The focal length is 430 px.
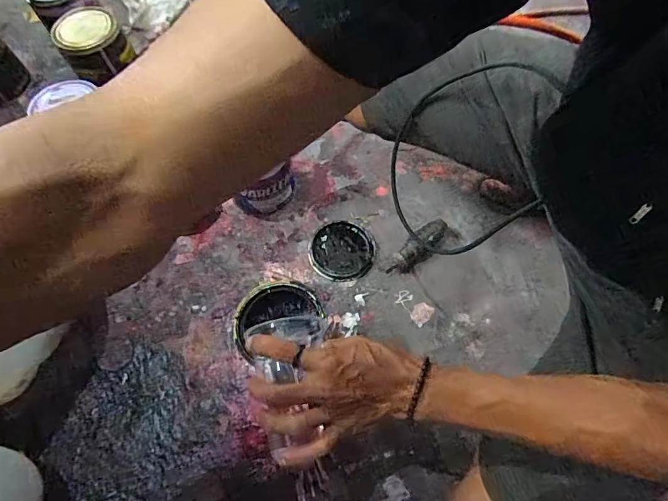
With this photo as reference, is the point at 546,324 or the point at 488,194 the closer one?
the point at 546,324

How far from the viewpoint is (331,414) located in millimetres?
392

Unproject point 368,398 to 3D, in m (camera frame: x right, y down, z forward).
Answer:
(0.032, 0.136, 0.396)

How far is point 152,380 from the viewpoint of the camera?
615 mm

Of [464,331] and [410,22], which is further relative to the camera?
[464,331]

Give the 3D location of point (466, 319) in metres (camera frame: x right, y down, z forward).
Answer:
(0.198, 0.102, 0.644)

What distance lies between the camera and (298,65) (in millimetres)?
158

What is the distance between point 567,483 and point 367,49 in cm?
43.5

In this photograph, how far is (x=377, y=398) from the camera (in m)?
0.397

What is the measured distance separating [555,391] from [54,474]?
612mm

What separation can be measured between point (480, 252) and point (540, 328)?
140 millimetres

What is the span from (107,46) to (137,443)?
0.616 metres

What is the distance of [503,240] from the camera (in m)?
0.685

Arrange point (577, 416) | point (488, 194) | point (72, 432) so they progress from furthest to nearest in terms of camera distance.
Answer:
1. point (488, 194)
2. point (72, 432)
3. point (577, 416)

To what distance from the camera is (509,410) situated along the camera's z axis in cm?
36.8

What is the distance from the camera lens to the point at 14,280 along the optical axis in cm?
18.6

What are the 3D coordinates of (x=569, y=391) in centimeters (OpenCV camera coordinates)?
(20.5, 12.2, 37.2)

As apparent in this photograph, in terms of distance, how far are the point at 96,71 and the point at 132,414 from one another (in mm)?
565

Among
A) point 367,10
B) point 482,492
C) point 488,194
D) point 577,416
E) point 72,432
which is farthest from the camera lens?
point 488,194

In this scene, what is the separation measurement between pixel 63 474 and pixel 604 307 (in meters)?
0.672

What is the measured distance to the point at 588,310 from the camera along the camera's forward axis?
41.7cm

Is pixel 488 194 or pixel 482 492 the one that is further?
pixel 488 194

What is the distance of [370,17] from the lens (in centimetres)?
15.2
